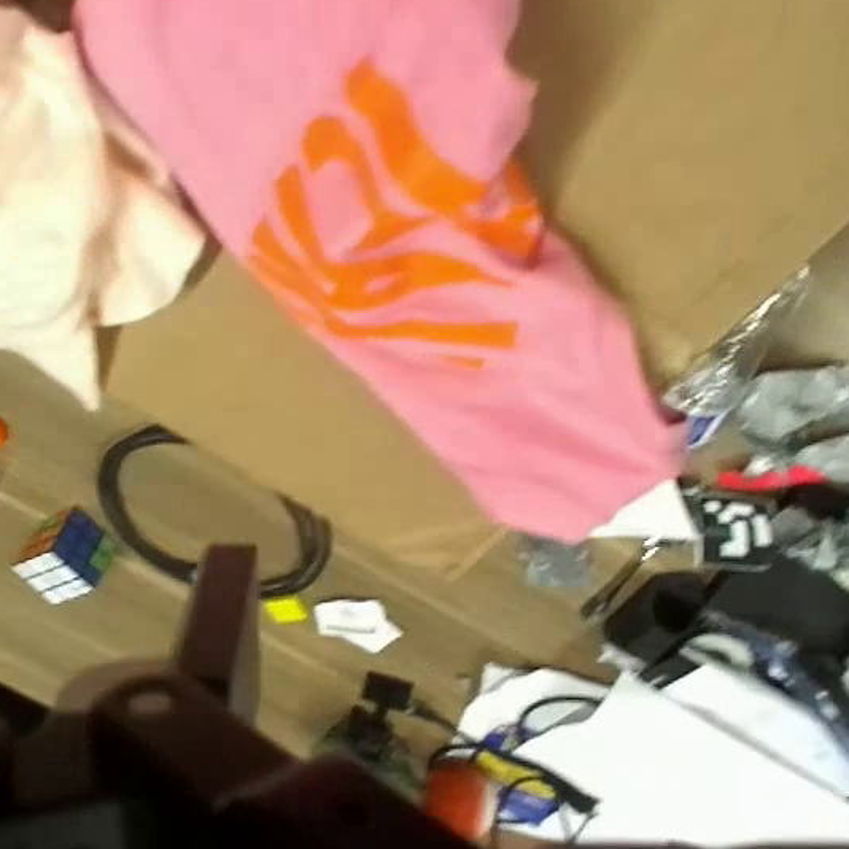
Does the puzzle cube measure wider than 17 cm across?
No.

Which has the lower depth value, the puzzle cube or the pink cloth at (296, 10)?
The pink cloth, I think.

